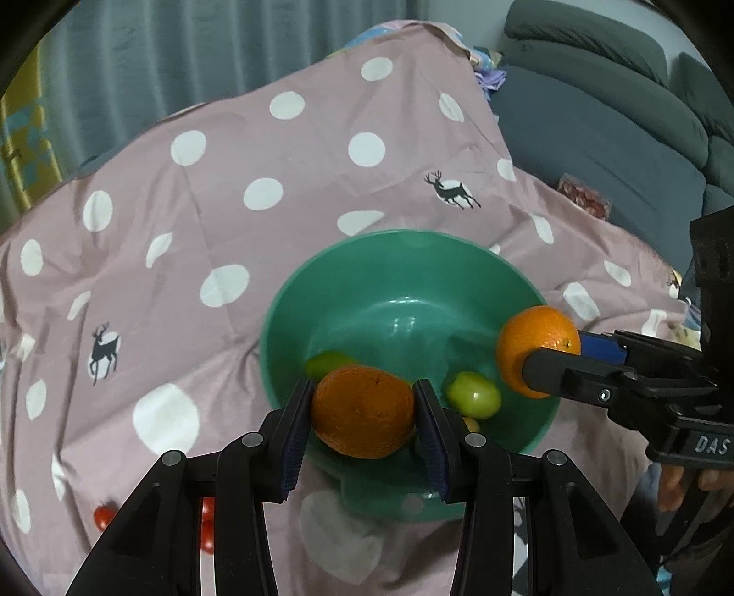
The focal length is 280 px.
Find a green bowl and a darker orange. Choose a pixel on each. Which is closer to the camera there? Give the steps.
Green bowl: pixel (404, 257), depth ≈ 25.0 cm
Darker orange: pixel (363, 413), depth ≈ 9.5 cm
Comparison: 9.5 < 25.0
Closer to the camera: darker orange
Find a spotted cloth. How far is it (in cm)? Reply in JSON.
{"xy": [230, 193], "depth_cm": 41.0}
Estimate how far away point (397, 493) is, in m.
0.11
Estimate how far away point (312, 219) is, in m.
0.39
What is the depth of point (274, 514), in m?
0.16
